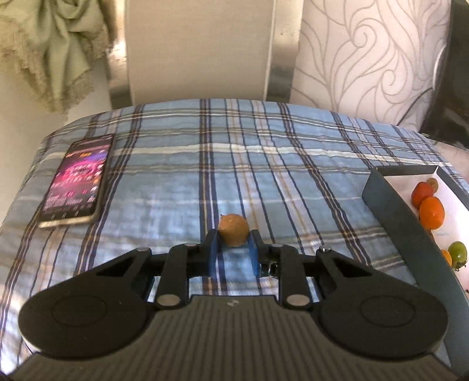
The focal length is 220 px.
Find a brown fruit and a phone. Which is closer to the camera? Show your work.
Brown fruit: at (233, 228), depth ≈ 15.0 cm
Phone: at (74, 196), depth ≈ 18.1 cm
Comparison: 15.0 < 18.1
Closer to the camera: brown fruit
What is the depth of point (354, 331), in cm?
4.3
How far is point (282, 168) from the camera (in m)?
0.25
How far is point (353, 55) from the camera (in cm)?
41.1
